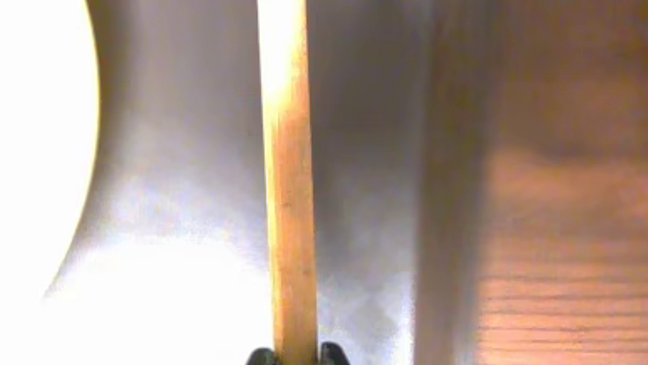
What is the distance between the camera and pixel (432, 54)?
0.158 m
How far is pixel (476, 41) from where the picture was taken?
0.163 m
camera to pixel (39, 357) distance pls
0.161 m
From the camera, how far is pixel (263, 317)?
0.163 m
Looking at this photo, what's the depth of pixel (97, 235)?
0.160 m
Find the distance between pixel (198, 54) and the camera.
0.158 m
Distance, pixel (263, 317) to pixel (476, 41)?
0.103 m
